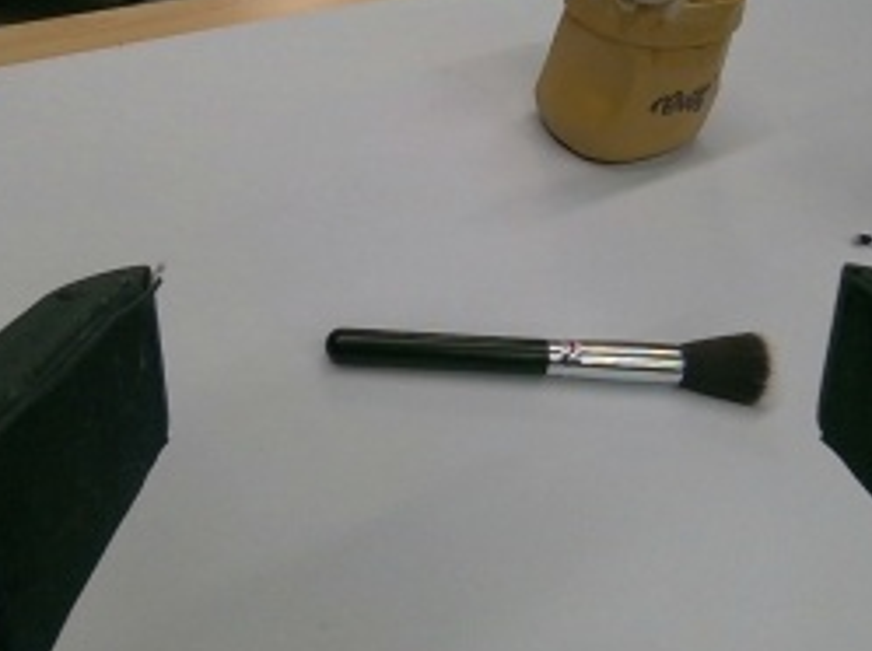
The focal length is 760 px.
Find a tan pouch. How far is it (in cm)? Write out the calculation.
Position in the image: (642, 54)
Endpoints: (562, 17), (718, 69)
Size in the image = √((718 − 562)² + (69 − 17)²) = 164 px
Actual size ≈ 7.3 cm
Depth = focal length × actual size / size in the image = 760 × 7.3 / 164 = 33.8 cm
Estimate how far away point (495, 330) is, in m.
0.27
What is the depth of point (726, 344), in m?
0.26
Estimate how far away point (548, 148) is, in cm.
36.5
